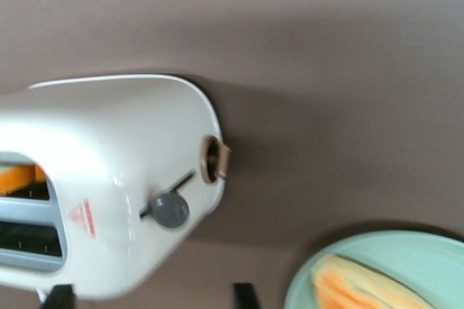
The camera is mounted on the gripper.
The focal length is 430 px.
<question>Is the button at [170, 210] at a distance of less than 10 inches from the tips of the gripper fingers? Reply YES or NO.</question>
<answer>YES</answer>
